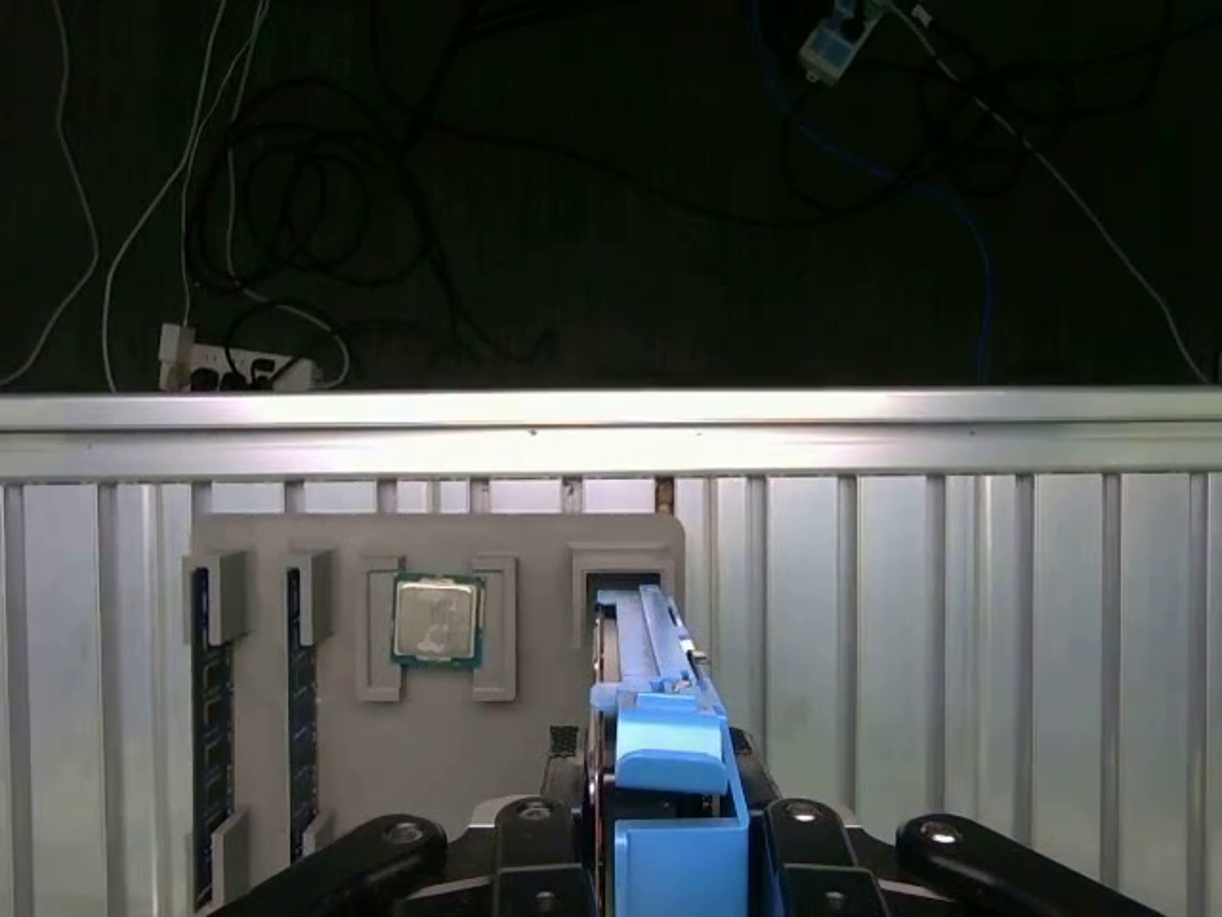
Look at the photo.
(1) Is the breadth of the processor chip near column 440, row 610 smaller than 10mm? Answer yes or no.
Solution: no
